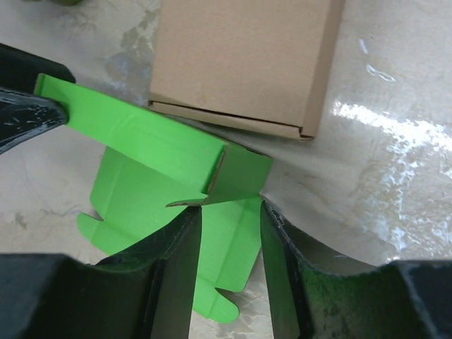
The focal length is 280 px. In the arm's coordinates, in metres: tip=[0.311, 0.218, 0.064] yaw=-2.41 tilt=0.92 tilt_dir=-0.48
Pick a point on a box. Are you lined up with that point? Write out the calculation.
Box: pixel (239, 63)
Spot straight below the gripper: (239, 203)
Offset right in the image ~ 0.009 m
Offset up in the image ~ 0.073 m
Image right, in the arm's axes = (cos(yaw), sin(yaw)) = (cos(-2.41), sin(-2.41)) = (-0.744, -0.668)
Image up, in the arm's axes = (-sin(yaw), cos(yaw)) = (0.668, -0.744)
Move = offset right * image right + offset up * image up = 0.009 * (-0.744, -0.668) + 0.073 * (0.668, -0.744) = (0.042, -0.060) m
Goal = tip + move = (0.311, 0.218) + (0.042, -0.060) = (0.353, 0.158) m
Distance to move = sqrt(0.042**2 + (-0.060)**2) = 0.073 m
Lined up (within 0.02 m)? 0.073 >= 0.02, so no
